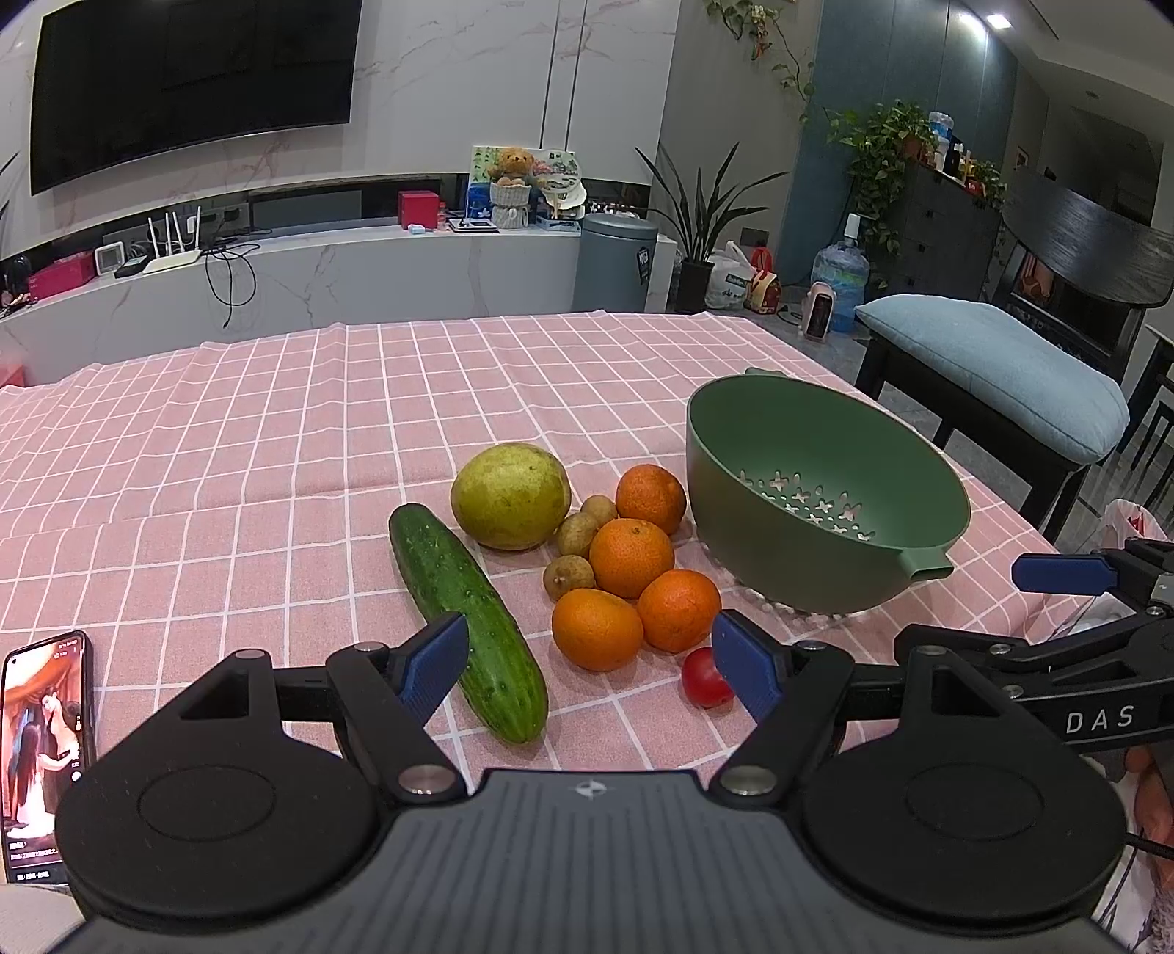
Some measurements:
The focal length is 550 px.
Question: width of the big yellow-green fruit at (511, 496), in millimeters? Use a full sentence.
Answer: A gripper closing on the big yellow-green fruit at (511, 496) needs an opening of about 69 mm.

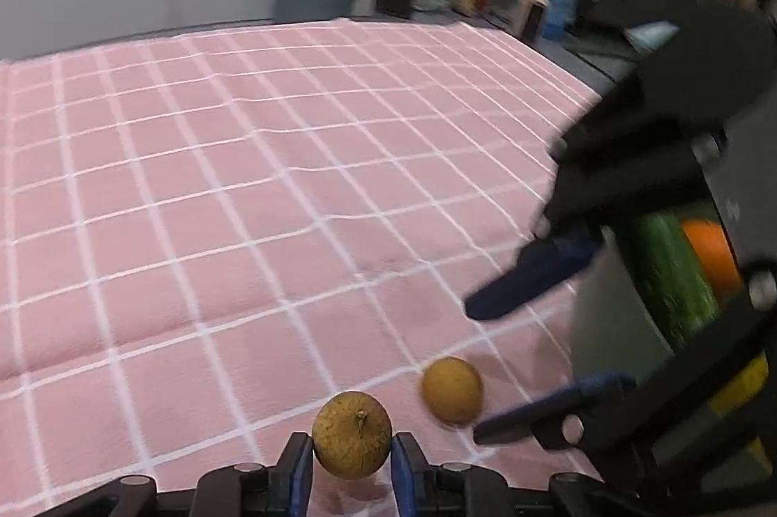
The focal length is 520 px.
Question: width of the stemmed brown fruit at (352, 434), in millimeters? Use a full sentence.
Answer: A gripper closing on the stemmed brown fruit at (352, 434) needs an opening of about 27 mm.

